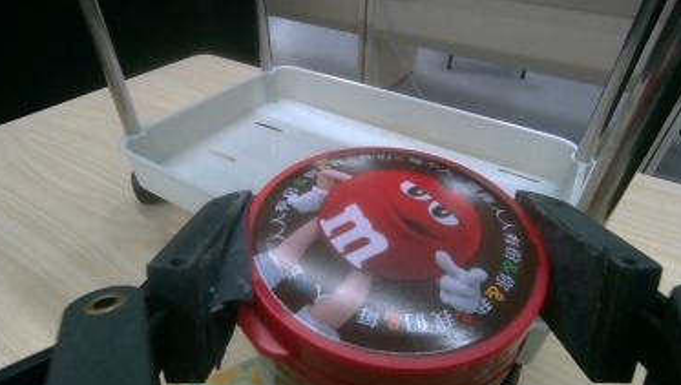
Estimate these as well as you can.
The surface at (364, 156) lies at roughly eleven centimetres from the camera.
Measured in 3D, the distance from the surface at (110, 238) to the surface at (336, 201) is thirty-one centimetres.
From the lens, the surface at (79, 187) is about thirty-eight centimetres away.
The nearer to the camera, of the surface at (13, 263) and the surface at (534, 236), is the surface at (534, 236).
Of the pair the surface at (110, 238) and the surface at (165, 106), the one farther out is the surface at (165, 106).
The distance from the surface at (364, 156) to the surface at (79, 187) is thirty-eight centimetres.
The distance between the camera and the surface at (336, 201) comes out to nine centimetres.
